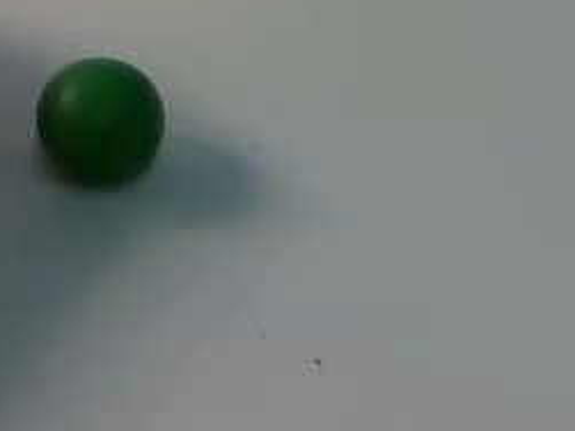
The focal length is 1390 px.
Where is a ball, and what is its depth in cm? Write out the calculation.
Location: (101, 118)
Endpoints: (35, 123), (166, 123)
Apparent span = 166 - 35 = 131 px
Physical span ≈ 4.5 cm
Distance = focal length * physical span / apparent span = 1390 * 4.5 / 131 = 47.7 cm
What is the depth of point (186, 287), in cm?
47.7
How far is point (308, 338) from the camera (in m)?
0.466
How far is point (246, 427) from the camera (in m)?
0.442
